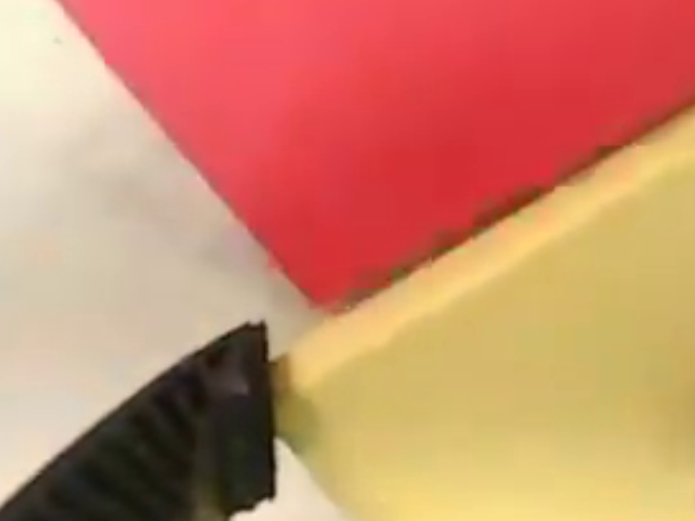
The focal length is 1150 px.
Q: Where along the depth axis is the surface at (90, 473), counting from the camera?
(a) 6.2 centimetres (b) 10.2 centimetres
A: (b) 10.2 centimetres
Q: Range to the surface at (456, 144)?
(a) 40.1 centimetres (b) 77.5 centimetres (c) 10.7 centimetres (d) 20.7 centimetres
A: (c) 10.7 centimetres
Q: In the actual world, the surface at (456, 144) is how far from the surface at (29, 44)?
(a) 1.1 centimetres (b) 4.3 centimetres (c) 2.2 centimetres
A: (b) 4.3 centimetres
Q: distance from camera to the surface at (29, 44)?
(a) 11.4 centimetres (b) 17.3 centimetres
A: (a) 11.4 centimetres
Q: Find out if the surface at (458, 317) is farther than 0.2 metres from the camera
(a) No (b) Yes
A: (a) No
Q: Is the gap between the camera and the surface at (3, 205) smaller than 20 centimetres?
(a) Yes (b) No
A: (a) Yes
